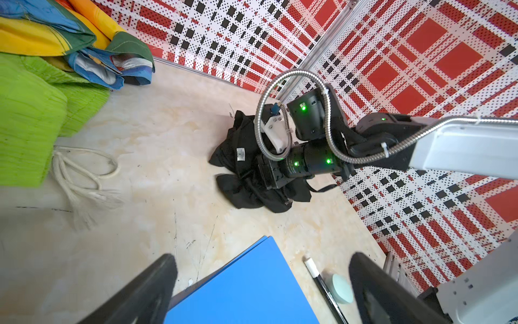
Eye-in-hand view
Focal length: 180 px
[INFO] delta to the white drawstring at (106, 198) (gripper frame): 19.2 centimetres to the left; 5.4 centimetres down; 12.4 centimetres forward
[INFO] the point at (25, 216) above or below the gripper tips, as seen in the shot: above
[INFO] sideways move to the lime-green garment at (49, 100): 17.5 centimetres to the left
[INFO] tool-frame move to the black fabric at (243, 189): 3.2 centimetres to the left; 11.4 centimetres down; 22.6 centimetres forward
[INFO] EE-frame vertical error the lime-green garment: 6.1 centimetres up
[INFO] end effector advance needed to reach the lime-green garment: 9.7 centimetres
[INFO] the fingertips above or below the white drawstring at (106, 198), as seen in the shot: below
